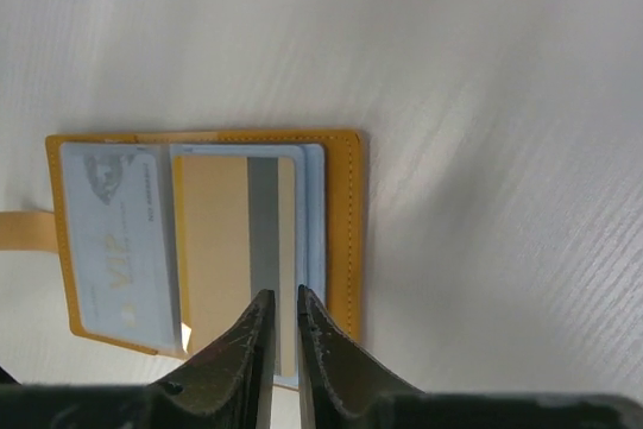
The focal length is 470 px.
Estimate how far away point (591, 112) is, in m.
0.131
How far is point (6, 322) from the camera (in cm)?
27.9
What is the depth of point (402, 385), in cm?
7.9
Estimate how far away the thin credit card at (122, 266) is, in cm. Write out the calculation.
True span ≈ 9.2 cm
Opposite edges: (114, 145), (127, 340)
Span in pixels = √((127 − 114)² + (340 − 145)²) = 195 px
Depth = focal length × true span / span in pixels = 470 × 9.2 / 195 = 22.2 cm
